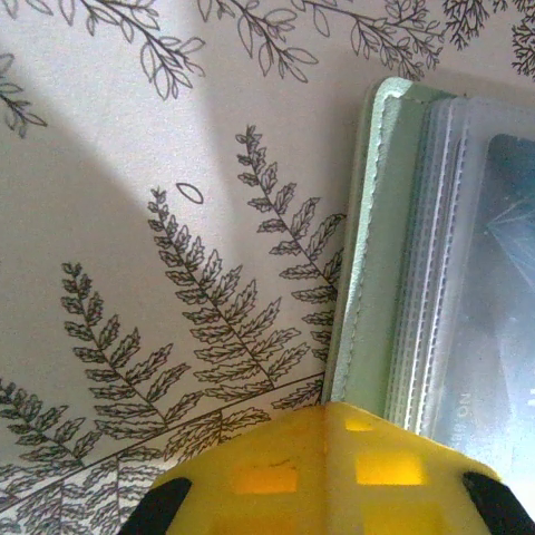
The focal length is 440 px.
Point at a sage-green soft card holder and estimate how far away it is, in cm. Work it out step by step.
Pixel: (397, 106)
Edges: (343, 401), (410, 82)
Size in the image = sqrt((410 - 343)^2 + (401 - 82)^2) = 326 px
True size: about 6.9 cm
Depth = focal length * true size / size in the image = 440 * 6.9 / 326 = 9.3 cm
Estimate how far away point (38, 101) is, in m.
0.064
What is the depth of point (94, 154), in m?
0.068
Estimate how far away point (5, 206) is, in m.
0.064
